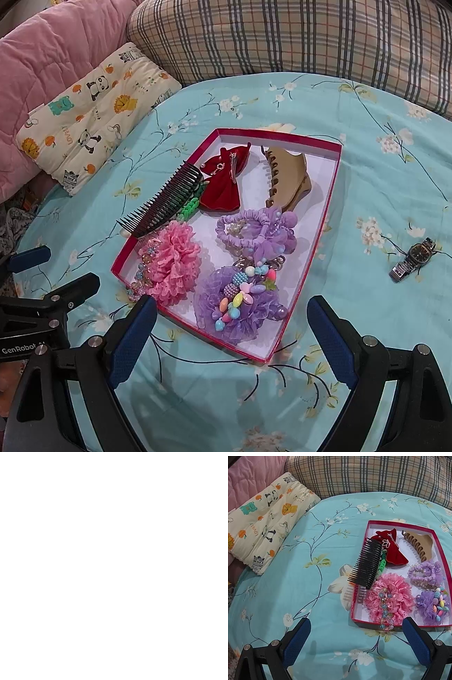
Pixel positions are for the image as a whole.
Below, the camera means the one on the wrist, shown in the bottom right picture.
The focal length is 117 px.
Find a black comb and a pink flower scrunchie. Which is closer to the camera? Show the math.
Black comb: pixel (367, 564), depth ≈ 23.9 cm
Pink flower scrunchie: pixel (390, 596), depth ≈ 20.4 cm
Compare the depths: 20.4 < 23.9
Closer: pink flower scrunchie
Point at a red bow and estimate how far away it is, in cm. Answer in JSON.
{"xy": [392, 548], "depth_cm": 26.7}
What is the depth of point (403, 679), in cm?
14.2
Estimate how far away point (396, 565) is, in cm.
26.8
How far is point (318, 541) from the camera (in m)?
0.333
